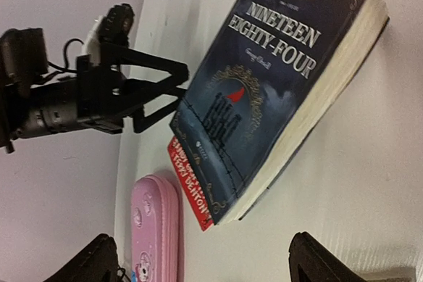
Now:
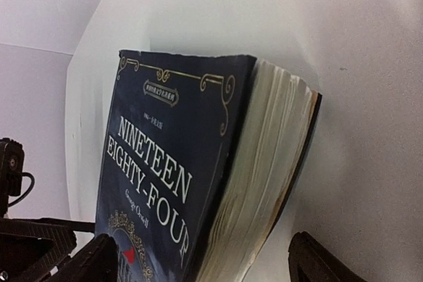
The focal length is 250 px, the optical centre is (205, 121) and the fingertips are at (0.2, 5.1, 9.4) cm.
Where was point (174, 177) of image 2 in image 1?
[304, 35]
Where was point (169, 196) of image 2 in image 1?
[298, 45]
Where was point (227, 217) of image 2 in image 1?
[344, 46]
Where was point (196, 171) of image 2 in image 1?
[325, 29]
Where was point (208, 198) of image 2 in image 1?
[336, 38]
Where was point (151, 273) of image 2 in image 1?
[261, 101]
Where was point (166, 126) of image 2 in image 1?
[302, 9]
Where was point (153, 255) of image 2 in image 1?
[269, 86]
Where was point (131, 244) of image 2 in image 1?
[242, 86]
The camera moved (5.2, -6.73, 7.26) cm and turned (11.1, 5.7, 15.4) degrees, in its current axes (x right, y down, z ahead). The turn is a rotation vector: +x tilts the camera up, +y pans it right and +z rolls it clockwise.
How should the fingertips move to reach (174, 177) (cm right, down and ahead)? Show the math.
Same point in image 1: (304, 35)
Lens distortion: too large to triangulate
Estimated depth ≈ 10.0 cm
Right of the camera = (x − centre x) × depth ÷ focal length = (174 − 205) × 10.0 ÷ 250 = -1.2 cm
Down from the camera = (y − centre y) × depth ÷ focal length = (177 − 121) × 10.0 ÷ 250 = 2.2 cm
Offset = (right, down, depth) − fingertips = (-1.2, 2.2, 10.0) − (0.2, 5.1, 9.4) = (-1.4, -2.9, 0.6) cm
If I closed now, would that point be between the fingertips? no
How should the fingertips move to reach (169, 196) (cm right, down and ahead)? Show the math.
Same point in image 1: (298, 45)
Lens distortion: too large to triangulate
Estimated depth ≈ 10.0 cm
Right of the camera = (x − centre x) × depth ÷ focal length = (169 − 205) × 10.0 ÷ 250 = -1.4 cm
Down from the camera = (y − centre y) × depth ÷ focal length = (196 − 121) × 10.0 ÷ 250 = 3.0 cm
Offset = (right, down, depth) − fingertips = (-1.4, 3.0, 10.0) − (0.2, 5.1, 9.4) = (-1.6, -2.1, 0.6) cm
If I closed now, would that point be between the fingertips? maybe
